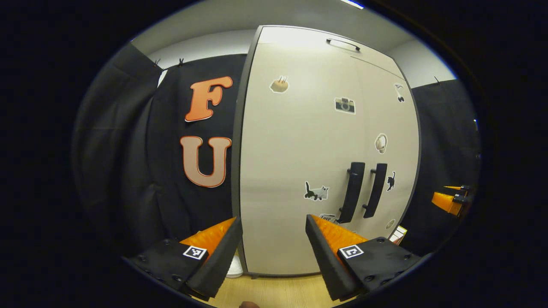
Measured in 3D, the distance from the spot at pixel (334, 193) to the spot at pixel (321, 206) is 1.5 inches.
Measured in 3D, the distance from the spot at pixel (222, 216) to the spot at pixel (273, 91) is 30.9 inches.
Measured in 3D, the distance from the spot at pixel (282, 90) to the spot at pixel (218, 149) is 20.7 inches.
The distance between the lens and the spot at pixel (321, 206) is 9.9 inches.
The spot at pixel (282, 90) lies at roughly 9.3 inches from the camera.
From where the picture was taken, the spot at pixel (273, 91) is about 9.3 inches away.
Of the spot at pixel (218, 149) and the spot at pixel (334, 193), the one sitting further away is the spot at pixel (218, 149).
The depth of the spot at pixel (222, 216) is 27.8 inches.
